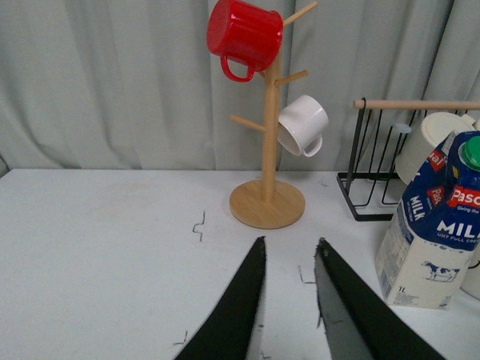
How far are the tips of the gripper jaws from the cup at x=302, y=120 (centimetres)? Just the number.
37.8

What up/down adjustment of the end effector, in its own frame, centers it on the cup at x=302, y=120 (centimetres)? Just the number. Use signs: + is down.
9.6

